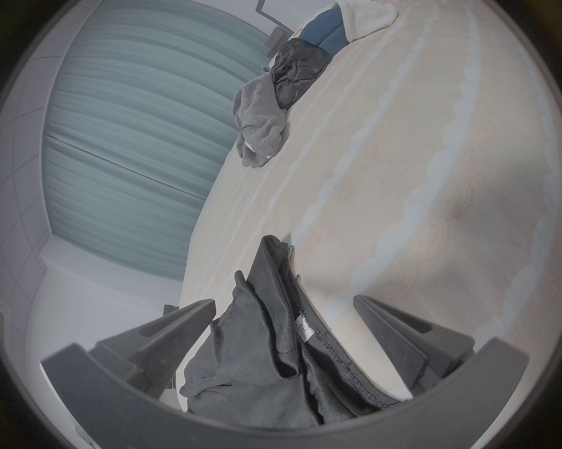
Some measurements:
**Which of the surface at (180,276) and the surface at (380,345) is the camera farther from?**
The surface at (180,276)

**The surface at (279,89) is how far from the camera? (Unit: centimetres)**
27.9 centimetres

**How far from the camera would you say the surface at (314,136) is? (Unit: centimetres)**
18.3 centimetres

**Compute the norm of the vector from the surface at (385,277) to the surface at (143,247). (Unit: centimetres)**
246.6 centimetres

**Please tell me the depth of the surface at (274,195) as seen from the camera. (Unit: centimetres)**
21.5 centimetres

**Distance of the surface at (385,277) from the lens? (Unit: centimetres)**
7.6 centimetres

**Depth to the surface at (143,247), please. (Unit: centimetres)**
160.7 centimetres

